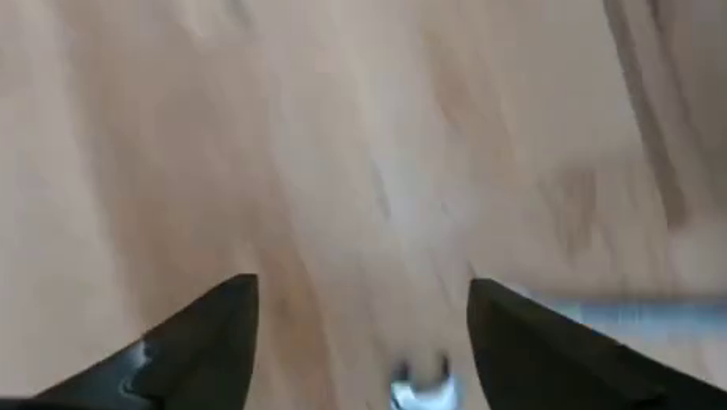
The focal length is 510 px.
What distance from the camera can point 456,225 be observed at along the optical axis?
6.25 inches

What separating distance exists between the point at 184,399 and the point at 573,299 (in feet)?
0.449

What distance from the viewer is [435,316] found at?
15.6 centimetres

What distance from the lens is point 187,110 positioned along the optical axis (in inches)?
5.70

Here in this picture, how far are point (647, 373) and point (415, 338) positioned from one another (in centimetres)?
9.2

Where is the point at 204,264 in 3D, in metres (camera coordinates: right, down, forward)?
(-0.047, 0.017, 0.144)

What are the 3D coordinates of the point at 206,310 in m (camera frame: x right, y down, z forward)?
(-0.026, 0.017, 0.081)

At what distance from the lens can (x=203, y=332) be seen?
72 mm

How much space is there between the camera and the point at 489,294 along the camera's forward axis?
97 mm

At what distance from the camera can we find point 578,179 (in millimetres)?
167

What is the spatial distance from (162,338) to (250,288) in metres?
0.026

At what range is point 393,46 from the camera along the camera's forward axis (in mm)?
158

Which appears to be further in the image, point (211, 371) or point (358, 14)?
point (358, 14)

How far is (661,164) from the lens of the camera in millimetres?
173

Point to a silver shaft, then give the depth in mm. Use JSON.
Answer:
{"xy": [663, 313], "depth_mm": 170}

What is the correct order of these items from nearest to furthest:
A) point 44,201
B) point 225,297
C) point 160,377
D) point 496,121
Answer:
point 160,377, point 225,297, point 44,201, point 496,121

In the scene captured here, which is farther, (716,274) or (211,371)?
(716,274)

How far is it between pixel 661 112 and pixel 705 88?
0.018 metres
